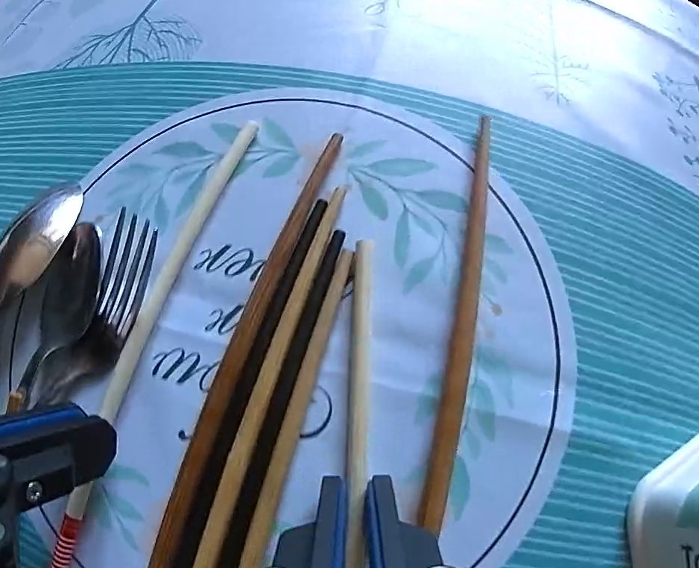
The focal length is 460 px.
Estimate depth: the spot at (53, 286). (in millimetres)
131 millimetres
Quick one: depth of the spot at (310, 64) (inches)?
7.6 inches
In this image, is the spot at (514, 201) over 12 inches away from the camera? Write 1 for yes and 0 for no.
0
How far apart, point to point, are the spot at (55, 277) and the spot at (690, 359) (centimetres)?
22.6 centimetres
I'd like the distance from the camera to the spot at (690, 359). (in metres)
0.132 metres
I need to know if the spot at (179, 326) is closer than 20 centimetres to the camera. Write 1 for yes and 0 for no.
1
